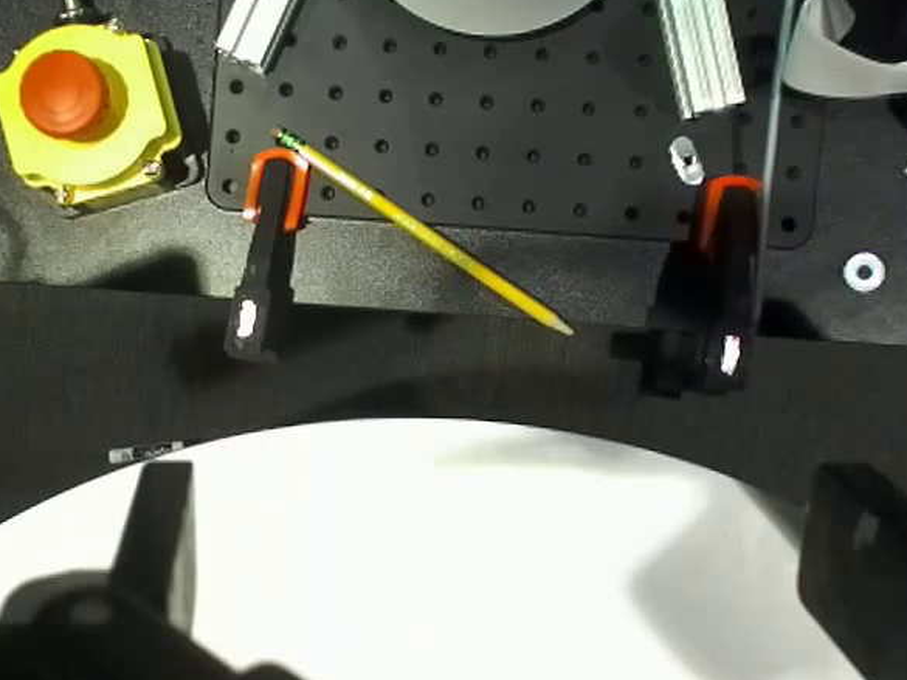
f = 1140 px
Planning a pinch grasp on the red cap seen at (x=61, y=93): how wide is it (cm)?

Looks like 4.3 cm.

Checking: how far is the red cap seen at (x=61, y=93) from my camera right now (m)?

Roughly 0.546 m.

